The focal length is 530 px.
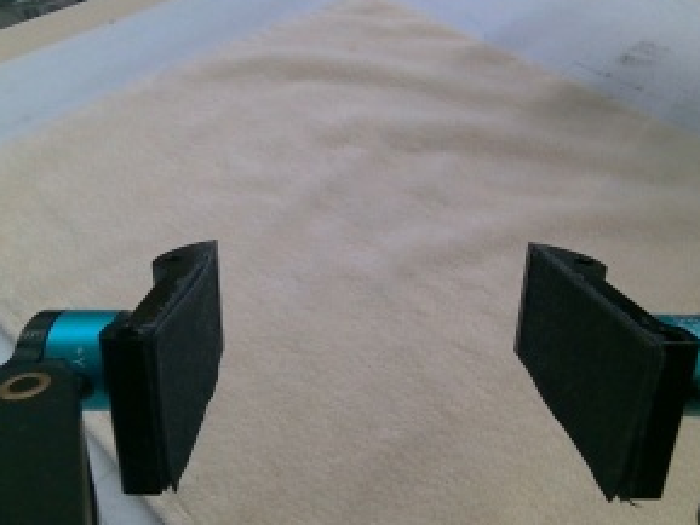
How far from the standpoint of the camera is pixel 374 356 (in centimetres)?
21.2

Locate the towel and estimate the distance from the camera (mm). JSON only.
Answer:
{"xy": [388, 243], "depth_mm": 251}

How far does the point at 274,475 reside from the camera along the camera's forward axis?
17.8cm

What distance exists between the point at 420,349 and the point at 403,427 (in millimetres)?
34

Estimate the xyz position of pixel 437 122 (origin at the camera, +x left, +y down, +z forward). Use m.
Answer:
(-0.052, -0.084, 0.318)

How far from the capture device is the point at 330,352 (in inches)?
8.28

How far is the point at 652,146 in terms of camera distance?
32.4cm

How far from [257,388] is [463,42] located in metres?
0.307

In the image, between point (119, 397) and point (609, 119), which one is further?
point (609, 119)

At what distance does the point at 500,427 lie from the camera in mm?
199

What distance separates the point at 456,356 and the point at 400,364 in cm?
2.4

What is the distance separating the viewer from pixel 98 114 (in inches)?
11.48

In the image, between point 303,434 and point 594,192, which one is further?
point 594,192

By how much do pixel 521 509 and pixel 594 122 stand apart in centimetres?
24.8

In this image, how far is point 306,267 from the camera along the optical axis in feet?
0.775

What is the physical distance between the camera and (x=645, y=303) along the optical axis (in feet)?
0.804

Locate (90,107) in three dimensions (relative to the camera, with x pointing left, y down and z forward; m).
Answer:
(0.151, -0.090, 0.295)

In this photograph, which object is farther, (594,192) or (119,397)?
(594,192)
